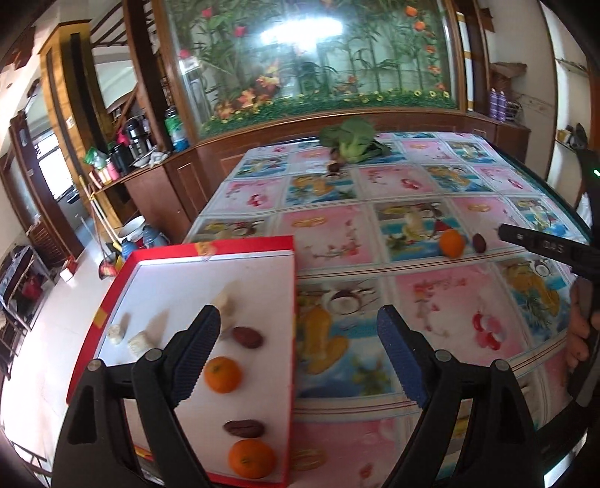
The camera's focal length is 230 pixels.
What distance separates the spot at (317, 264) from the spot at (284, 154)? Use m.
0.437
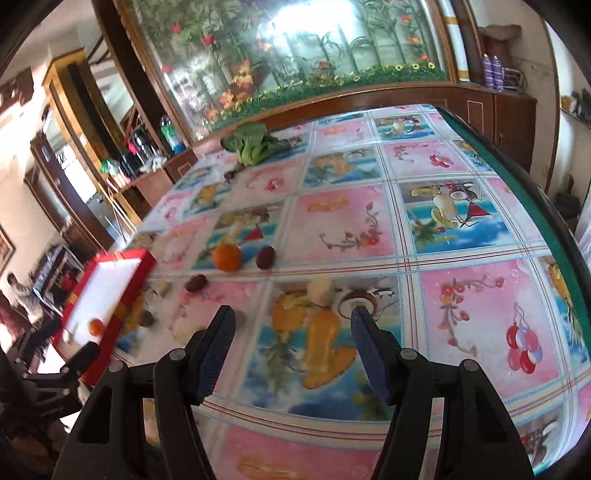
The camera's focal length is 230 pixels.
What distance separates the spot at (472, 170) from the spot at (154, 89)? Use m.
1.809
